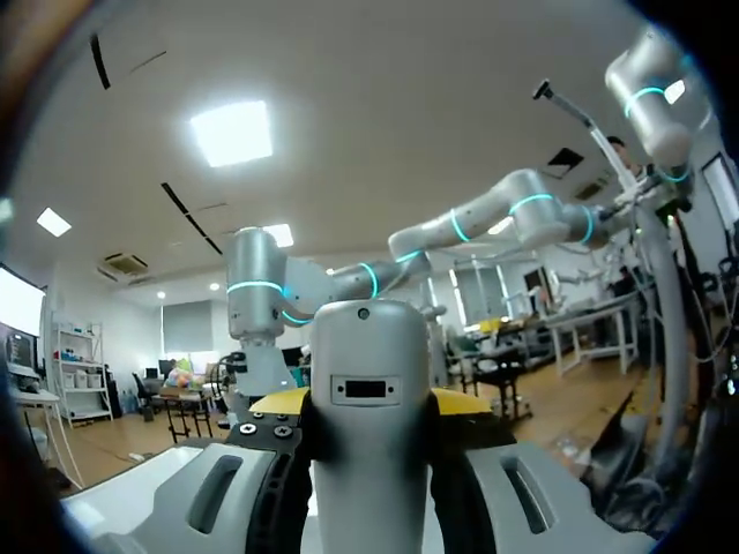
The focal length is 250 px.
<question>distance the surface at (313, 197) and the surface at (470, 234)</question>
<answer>Approximately 92.6 in.</answer>
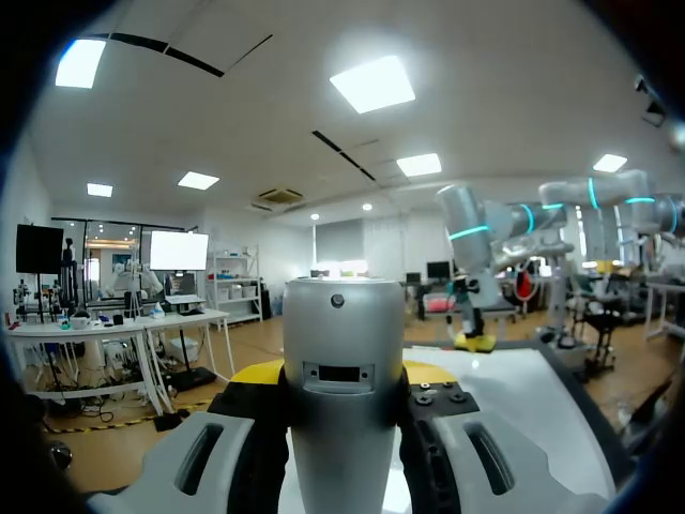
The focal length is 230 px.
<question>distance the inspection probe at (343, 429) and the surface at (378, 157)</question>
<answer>Approximately 131.8 in.</answer>
